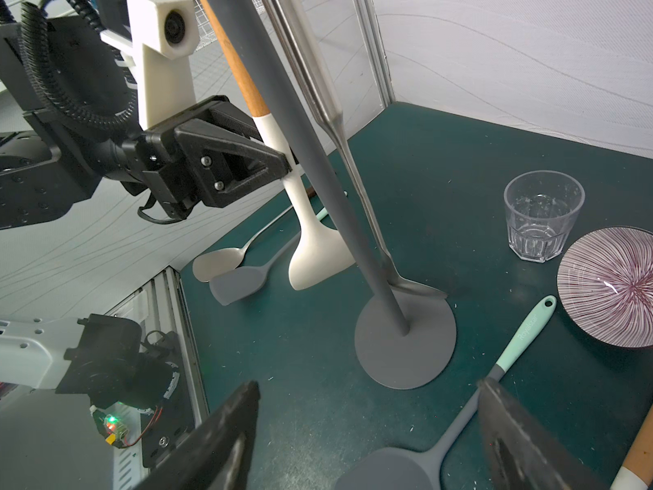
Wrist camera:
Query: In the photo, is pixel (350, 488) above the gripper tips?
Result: no
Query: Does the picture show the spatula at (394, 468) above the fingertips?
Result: no
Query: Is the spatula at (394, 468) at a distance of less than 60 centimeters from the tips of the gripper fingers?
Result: yes
